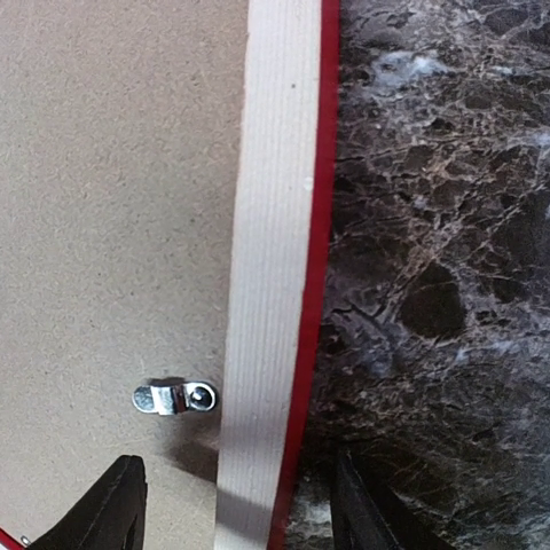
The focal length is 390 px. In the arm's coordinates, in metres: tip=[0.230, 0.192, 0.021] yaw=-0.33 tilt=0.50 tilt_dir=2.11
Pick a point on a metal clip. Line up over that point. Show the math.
Metal clip: at (164, 398)
Going straight down, the gripper lands at: (238, 474)
Error right in the picture ~ -0.021 m
Error up in the picture ~ 0.018 m
Picture right, in the arm's axes = (cos(yaw), sin(yaw)) = (cos(-0.33), sin(-0.33)) = (0.946, -0.324)
Picture up, in the arm's axes = (-sin(yaw), cos(yaw)) = (0.324, 0.946)
Move = error right * picture right + error up * picture up = -0.021 * (0.946, -0.324) + 0.018 * (0.324, 0.946) = (-0.014, 0.024) m
Goal = tip + move = (0.230, 0.192) + (-0.014, 0.024) = (0.216, 0.216) m
Length of the move = sqrt((-0.014)**2 + 0.024**2) = 0.028 m
Lined up already (within 0.02 m)? 0.028 >= 0.02, so no
